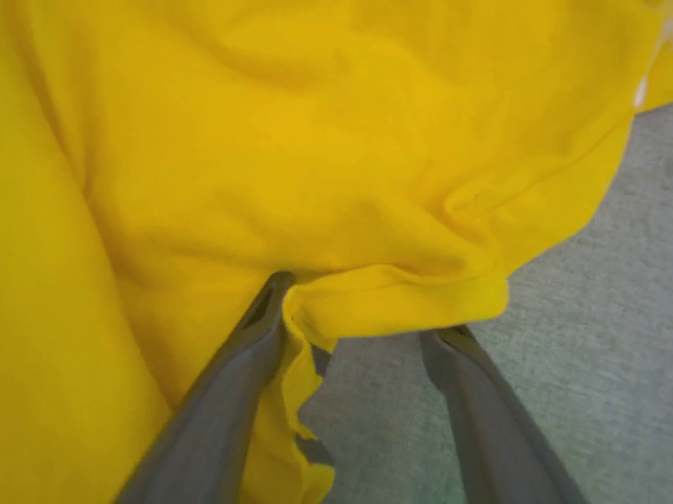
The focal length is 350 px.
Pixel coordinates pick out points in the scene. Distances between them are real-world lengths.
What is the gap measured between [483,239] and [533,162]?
0.082 feet

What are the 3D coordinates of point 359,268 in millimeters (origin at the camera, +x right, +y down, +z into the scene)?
(6, 4, 92)

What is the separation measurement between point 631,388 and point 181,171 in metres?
0.14

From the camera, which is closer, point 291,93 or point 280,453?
point 280,453

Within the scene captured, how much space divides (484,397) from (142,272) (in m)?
0.09

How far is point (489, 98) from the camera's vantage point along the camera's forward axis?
3.91 inches

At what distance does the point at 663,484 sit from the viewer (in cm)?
8.5

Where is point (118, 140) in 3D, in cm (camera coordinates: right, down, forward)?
(-6.6, -3.4, 10.5)

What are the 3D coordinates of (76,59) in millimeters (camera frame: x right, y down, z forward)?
(-83, -61, 108)

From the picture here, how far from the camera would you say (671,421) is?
0.09 metres

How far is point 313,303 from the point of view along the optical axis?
3.55 inches

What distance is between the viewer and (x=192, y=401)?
0.210 ft

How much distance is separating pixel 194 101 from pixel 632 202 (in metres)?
0.13

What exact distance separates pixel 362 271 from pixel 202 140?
0.204 ft

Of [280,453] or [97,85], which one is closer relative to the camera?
[280,453]

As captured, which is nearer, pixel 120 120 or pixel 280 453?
pixel 280 453

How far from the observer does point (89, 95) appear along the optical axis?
4.21 inches

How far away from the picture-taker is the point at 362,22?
106mm

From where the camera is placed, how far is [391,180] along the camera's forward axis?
9.4 centimetres

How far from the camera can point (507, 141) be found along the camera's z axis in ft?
0.32
